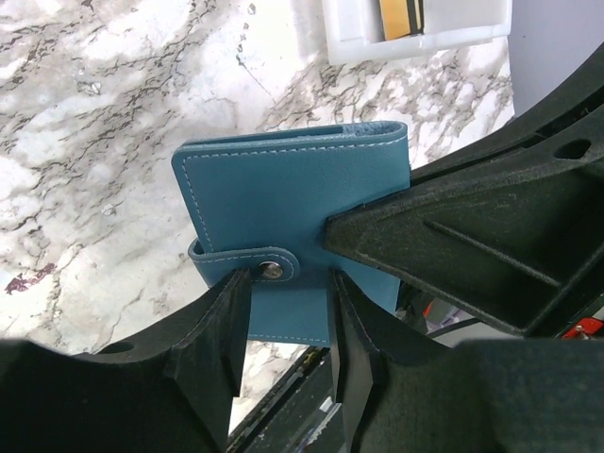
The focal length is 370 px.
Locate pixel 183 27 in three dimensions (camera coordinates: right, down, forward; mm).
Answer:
(-76, -127, 229)

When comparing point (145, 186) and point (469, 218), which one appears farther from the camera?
point (145, 186)

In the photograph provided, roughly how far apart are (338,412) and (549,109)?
1.241 ft

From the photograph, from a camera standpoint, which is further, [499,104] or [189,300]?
[499,104]

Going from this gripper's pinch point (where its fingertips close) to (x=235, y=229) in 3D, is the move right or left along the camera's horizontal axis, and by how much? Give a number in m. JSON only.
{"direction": "left", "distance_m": 0.020}

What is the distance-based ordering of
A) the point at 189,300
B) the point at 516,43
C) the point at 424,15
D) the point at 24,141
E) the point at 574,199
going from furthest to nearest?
the point at 516,43, the point at 424,15, the point at 189,300, the point at 24,141, the point at 574,199

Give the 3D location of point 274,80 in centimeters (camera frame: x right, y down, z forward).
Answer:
(-2.3, -11.3, 27.8)

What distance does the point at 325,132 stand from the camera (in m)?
0.12

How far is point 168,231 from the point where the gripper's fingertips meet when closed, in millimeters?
133

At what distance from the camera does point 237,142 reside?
0.12 meters

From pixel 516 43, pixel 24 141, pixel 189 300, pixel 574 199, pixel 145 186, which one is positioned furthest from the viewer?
pixel 516 43

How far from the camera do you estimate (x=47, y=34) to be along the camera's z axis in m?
0.19

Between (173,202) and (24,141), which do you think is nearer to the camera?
(24,141)

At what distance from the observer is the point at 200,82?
0.796 feet

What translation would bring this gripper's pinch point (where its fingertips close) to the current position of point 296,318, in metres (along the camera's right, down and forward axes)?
(0.003, 0.020, 0.017)

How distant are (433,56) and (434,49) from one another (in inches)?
5.52

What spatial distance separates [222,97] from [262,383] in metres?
0.24

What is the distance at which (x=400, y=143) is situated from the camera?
0.12m

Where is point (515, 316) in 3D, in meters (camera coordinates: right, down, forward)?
(0.078, 0.032, 0.135)

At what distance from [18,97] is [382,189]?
18.9 cm

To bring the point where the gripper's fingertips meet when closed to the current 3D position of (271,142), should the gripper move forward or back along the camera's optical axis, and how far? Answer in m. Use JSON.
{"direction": "back", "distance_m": 0.029}

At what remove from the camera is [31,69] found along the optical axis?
0.19 meters

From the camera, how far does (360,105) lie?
34.1 cm

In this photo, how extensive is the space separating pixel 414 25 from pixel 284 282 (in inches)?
12.53

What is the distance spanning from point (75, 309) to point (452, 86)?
0.44 meters

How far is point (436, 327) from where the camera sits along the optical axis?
51.9cm

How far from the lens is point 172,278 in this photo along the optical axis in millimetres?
257
